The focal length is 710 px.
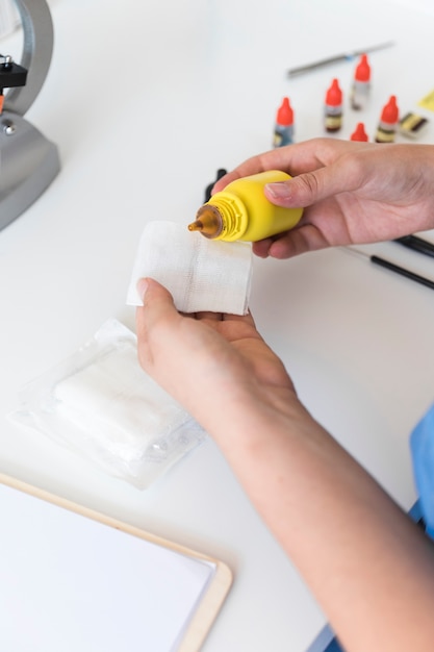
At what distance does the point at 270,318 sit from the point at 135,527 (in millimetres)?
280

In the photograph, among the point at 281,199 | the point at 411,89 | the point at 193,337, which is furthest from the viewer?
the point at 411,89

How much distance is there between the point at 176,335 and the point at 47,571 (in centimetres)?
22

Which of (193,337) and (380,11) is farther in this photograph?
(380,11)

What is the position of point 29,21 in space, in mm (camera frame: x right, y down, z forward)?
(-230, -374, 867)

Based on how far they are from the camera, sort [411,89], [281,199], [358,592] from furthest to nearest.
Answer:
[411,89] → [281,199] → [358,592]

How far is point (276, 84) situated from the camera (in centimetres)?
108

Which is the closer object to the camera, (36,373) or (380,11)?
(36,373)

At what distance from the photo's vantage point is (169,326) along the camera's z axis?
0.60 meters

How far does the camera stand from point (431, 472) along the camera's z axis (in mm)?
581

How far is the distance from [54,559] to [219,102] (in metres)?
0.72

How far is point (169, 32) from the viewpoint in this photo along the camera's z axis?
3.86ft

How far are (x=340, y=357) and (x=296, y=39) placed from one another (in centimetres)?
67

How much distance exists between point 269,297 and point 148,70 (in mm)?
508

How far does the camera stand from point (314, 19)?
1218 mm

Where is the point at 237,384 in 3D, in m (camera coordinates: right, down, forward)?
(0.02, 0.05, 0.55)

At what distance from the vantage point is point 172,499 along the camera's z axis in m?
0.62

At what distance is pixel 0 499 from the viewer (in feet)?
2.01

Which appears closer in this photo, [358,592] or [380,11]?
[358,592]

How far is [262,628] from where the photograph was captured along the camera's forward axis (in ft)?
1.78

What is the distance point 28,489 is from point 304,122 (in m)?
0.66

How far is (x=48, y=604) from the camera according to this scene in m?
0.55

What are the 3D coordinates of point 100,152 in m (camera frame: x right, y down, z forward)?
(-0.16, -0.24, 0.97)
